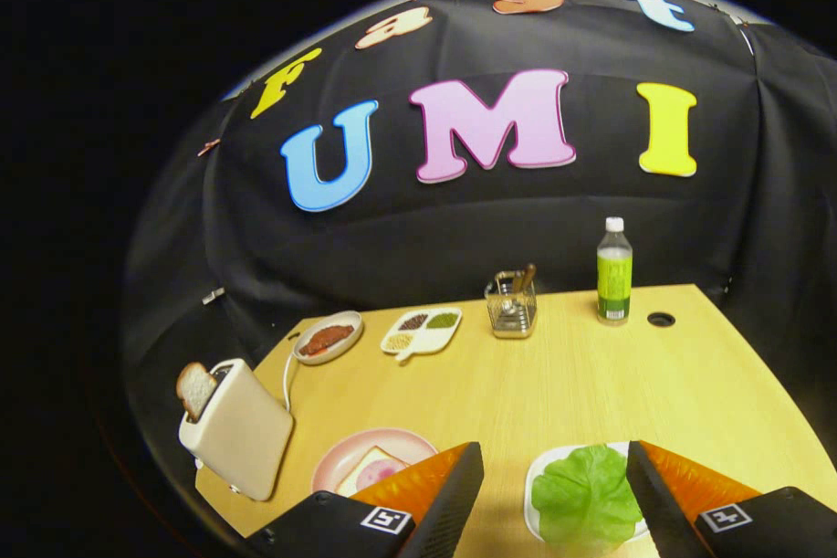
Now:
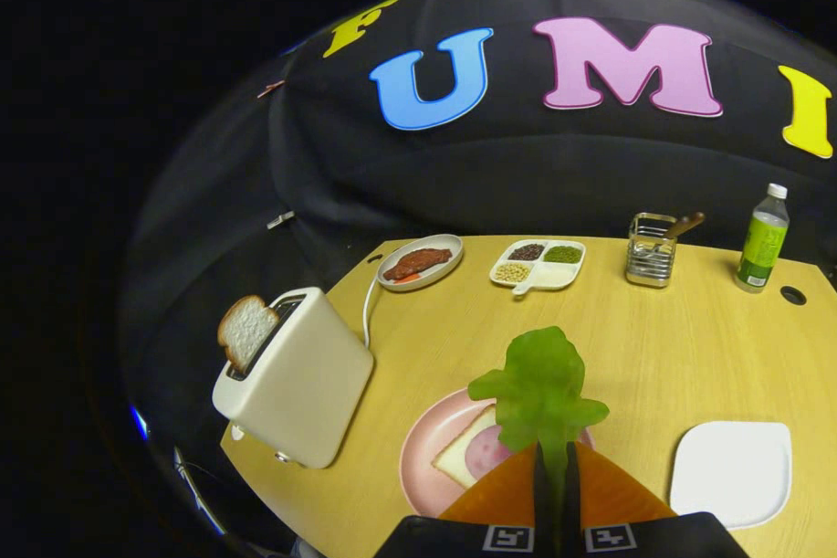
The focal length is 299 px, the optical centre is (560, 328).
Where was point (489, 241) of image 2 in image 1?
[384, 315]
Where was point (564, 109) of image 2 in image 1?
[434, 182]
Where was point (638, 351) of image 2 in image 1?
[497, 396]
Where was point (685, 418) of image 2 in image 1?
[537, 449]
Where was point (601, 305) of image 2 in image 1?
[470, 361]
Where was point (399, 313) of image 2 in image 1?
[312, 383]
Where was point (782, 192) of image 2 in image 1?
[618, 224]
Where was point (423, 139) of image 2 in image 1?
[324, 220]
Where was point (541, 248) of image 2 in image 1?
[425, 317]
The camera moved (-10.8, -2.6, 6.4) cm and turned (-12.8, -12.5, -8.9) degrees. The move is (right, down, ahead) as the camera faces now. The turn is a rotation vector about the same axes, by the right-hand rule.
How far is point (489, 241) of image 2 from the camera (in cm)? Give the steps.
Match in image 1: (384, 315)
Lens distortion: too large to triangulate
Estimated depth ≈ 67.3 cm
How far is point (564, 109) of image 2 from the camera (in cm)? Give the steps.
Match in image 1: (434, 182)
Lens distortion: too large to triangulate
Estimated depth ≈ 44.8 cm
